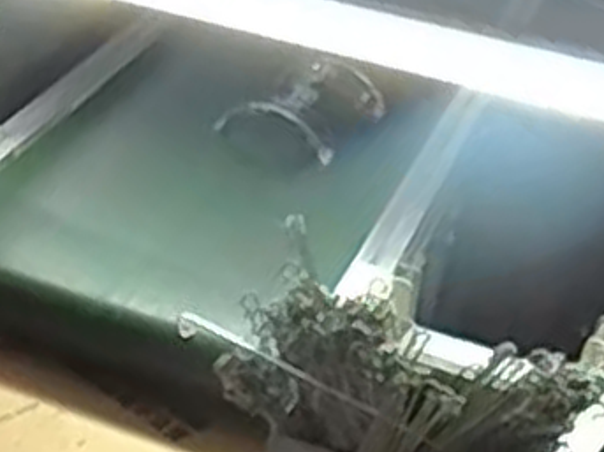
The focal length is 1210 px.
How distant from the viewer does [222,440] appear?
43.35 inches

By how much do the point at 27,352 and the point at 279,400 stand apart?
1.515 ft

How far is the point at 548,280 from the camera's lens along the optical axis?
1.60 meters

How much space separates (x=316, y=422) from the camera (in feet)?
2.64

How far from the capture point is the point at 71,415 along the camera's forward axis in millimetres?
1081

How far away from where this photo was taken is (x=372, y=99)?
1.47 metres

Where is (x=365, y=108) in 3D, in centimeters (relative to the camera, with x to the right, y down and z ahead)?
(7.3, -14.0, 146.0)

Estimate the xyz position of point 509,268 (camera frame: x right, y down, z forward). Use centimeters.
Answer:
(26.1, 5.5, 158.4)

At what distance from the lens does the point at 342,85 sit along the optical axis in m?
1.48

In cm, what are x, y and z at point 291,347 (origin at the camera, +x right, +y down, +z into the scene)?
(-0.7, 7.3, 72.8)

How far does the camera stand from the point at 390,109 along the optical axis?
1466 millimetres

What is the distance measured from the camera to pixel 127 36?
4.768ft

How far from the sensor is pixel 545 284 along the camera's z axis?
1.60 metres
